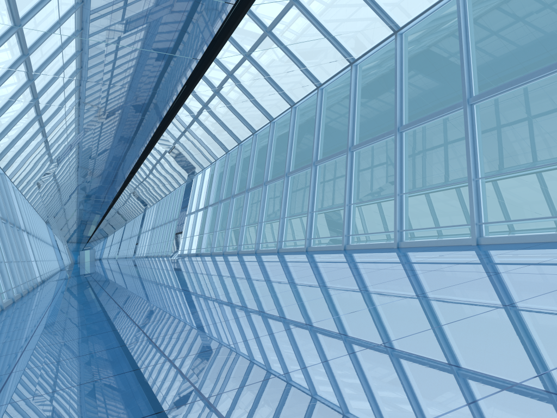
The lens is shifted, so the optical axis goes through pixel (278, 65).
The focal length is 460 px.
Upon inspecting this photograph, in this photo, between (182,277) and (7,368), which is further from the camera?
(182,277)

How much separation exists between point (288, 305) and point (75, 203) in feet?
91.5

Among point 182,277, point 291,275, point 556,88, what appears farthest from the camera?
point 556,88

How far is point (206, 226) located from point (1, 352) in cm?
1928

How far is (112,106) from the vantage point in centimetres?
1032

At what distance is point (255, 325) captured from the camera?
3.71 m

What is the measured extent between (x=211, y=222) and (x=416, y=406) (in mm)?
38012

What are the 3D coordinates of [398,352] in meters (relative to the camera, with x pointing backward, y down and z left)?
(-2.42, 1.51, -0.63)

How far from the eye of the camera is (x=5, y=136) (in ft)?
43.0

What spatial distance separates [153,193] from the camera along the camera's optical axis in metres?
30.7

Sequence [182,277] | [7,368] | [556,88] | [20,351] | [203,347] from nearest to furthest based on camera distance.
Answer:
[203,347]
[7,368]
[20,351]
[182,277]
[556,88]

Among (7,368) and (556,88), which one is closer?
(7,368)

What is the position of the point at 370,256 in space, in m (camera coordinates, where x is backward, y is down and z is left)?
(-7.89, 3.27, -1.58)

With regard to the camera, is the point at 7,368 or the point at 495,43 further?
the point at 495,43

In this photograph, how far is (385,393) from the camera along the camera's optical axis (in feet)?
6.25

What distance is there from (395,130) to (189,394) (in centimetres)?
789

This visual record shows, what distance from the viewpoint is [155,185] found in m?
25.9

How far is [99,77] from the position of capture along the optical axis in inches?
342

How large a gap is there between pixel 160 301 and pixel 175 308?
3.36 ft

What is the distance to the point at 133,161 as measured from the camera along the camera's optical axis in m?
16.0

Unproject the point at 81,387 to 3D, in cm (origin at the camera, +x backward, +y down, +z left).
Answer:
(-274, 191, 117)

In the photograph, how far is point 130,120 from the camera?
11.3m

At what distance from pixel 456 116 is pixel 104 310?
48.8 meters
